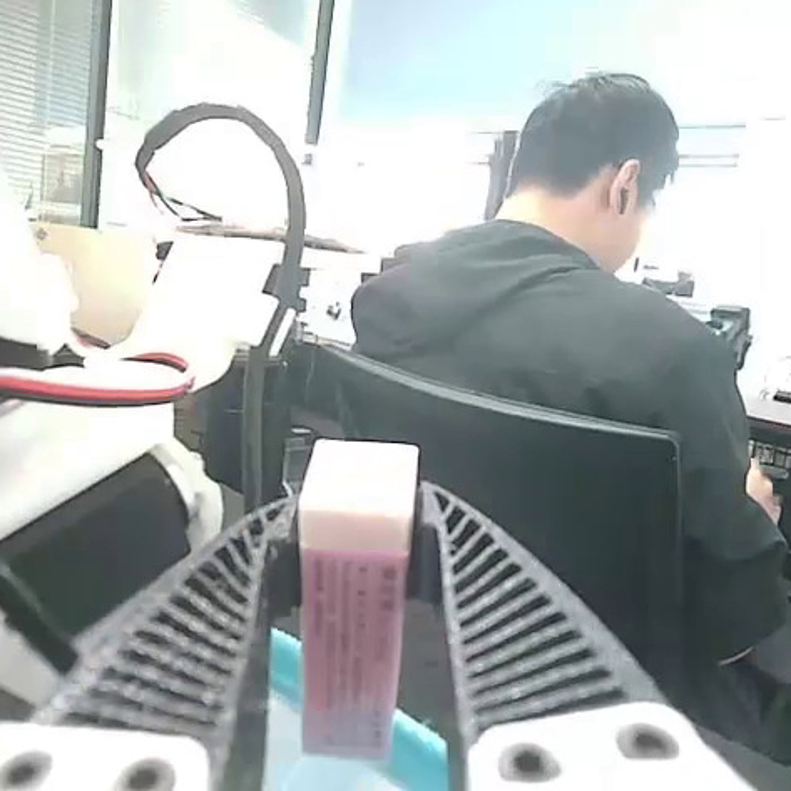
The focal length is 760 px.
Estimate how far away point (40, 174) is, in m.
2.91
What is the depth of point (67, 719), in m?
0.08
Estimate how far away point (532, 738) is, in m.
0.07
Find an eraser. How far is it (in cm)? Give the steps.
Location: (357, 616)
Endpoints: (301, 594), (404, 604)
Size in pixels = sqrt((404 - 301)^2 + (604 - 594)^2) = 103 px
Real size: about 1.7 cm
Distance from the camera = focal length * real size / size in pixels = 760 * 1.7 / 103 = 12.5 cm
